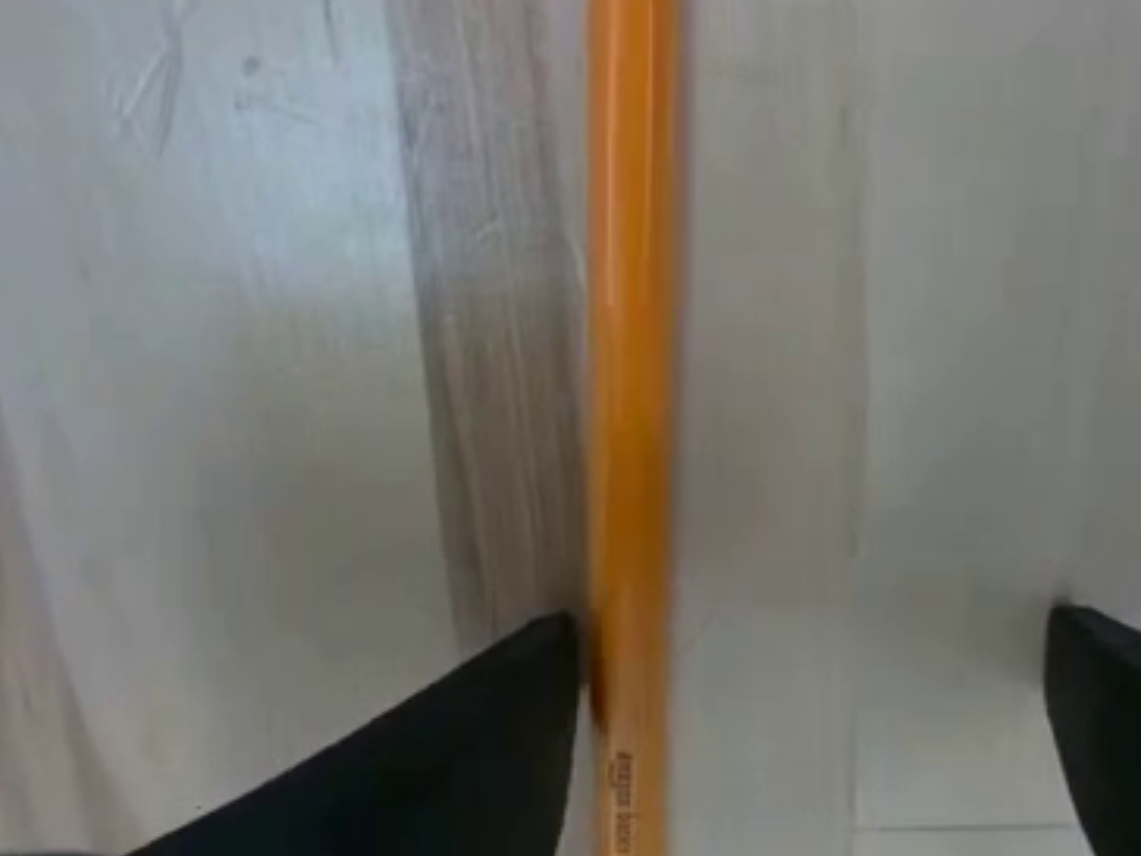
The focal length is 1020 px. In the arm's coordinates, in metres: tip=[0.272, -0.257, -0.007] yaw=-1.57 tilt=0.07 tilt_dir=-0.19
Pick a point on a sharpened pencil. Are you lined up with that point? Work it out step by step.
Sharpened pencil: at (631, 471)
Going straight down, the gripper lands at: (806, 657)
Gap right in the picture ≈ -0.018 m
Gap up in the picture ≈ 0.022 m
Picture right, in the arm's axes = (cos(yaw), sin(yaw)) = (cos(-1.57), sin(-1.57)) = (0.001, -1.000)
Picture up, in the arm's axes = (-sin(yaw), cos(yaw)) = (1.000, 0.001)
Move = gap right × picture right + gap up × picture up = -0.018 × (0.001, -1.000) + 0.022 × (1.000, 0.001) = (0.022, 0.018) m
New position = tip + move = (0.272, -0.257) + (0.022, 0.018) = (0.294, -0.239) m
Distance to move = √(0.022² + 0.018²) = 0.028 m
Lined up (within 0.02 m)? 0.028 ≥ 0.02, so no
